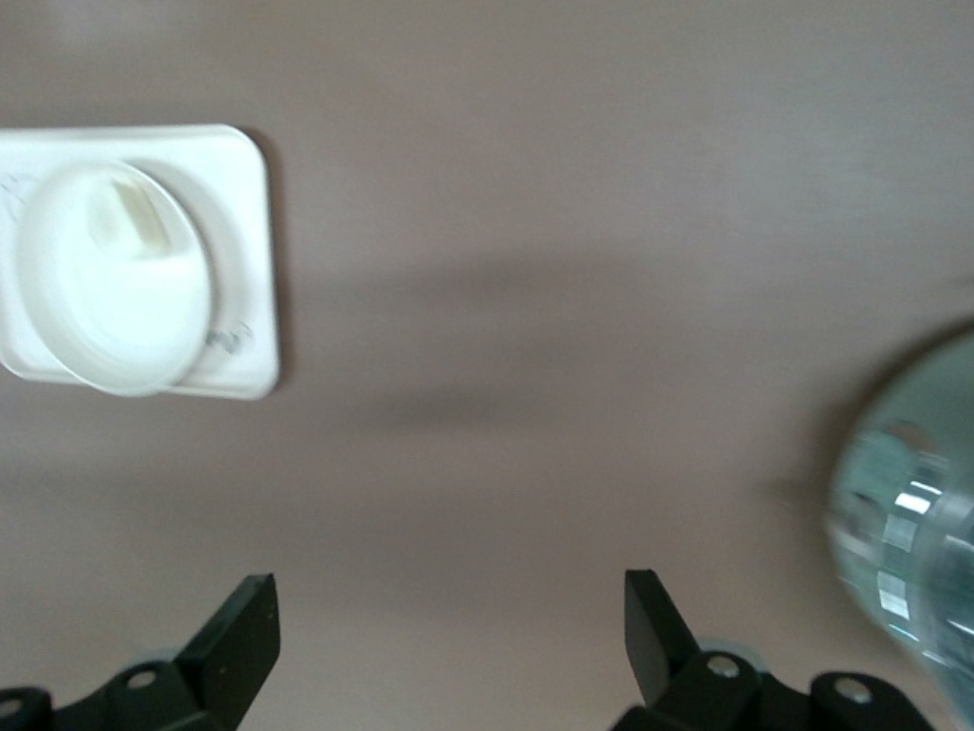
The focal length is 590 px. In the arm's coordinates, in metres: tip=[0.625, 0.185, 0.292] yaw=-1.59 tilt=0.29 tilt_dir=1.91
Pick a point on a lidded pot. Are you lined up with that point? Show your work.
Lidded pot: pixel (913, 533)
Spot straight below the gripper: (577, 366)
Error right in the image ≈ 0.188 m
Error up in the image ≈ -0.057 m
Image right, in the arm's axes = (cos(yaw), sin(yaw)) = (cos(-1.59), sin(-1.59)) = (-0.019, -1.000)
Image up, in the arm's axes = (-sin(yaw), cos(yaw)) = (1.000, -0.019)
Move = error right × image right + error up × image up = 0.188 × (-0.019, -1.000) + (-0.057) × (1.000, -0.019) = (-0.061, -0.187) m
Goal = tip + move = (0.625, 0.185) + (-0.061, -0.187) = (0.564, -0.002) m
Length of the move = √((-0.061)² + (-0.187)²) = 0.197 m
Lined up (within 0.02 m)? 0.197 ≥ 0.02, so no
